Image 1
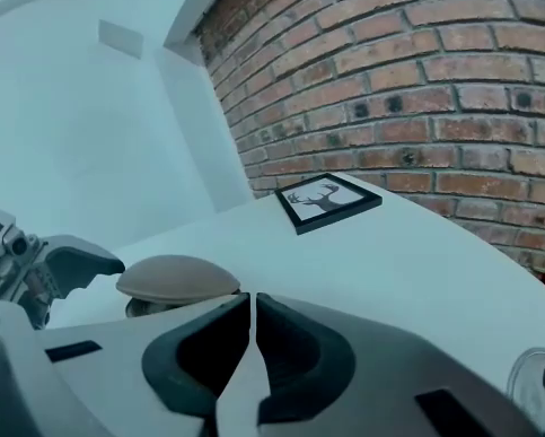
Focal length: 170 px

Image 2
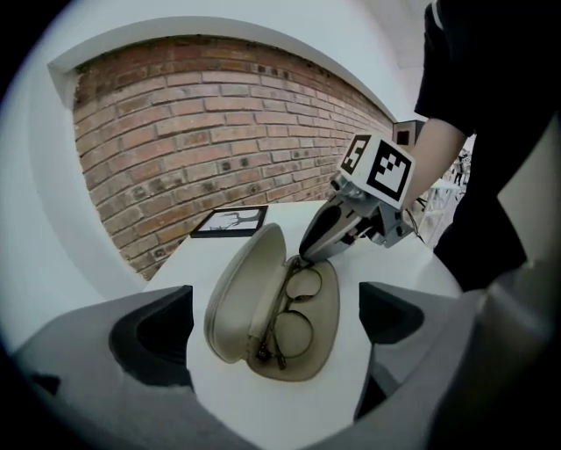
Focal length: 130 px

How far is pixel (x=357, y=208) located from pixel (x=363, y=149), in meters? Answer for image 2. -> 0.068 m
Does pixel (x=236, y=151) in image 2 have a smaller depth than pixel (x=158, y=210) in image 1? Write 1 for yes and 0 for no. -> 1
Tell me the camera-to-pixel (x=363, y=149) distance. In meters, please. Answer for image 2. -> 0.122 m
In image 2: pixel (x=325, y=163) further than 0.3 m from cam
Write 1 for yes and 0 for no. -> 1
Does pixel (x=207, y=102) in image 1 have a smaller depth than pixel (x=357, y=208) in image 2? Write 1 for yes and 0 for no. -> 0
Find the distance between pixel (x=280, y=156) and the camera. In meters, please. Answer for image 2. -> 0.591 m
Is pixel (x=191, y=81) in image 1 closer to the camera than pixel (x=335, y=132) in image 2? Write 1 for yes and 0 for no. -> 1
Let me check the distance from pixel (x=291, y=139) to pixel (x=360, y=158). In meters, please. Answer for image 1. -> 0.213 m
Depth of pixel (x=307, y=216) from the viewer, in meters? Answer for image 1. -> 0.283 m
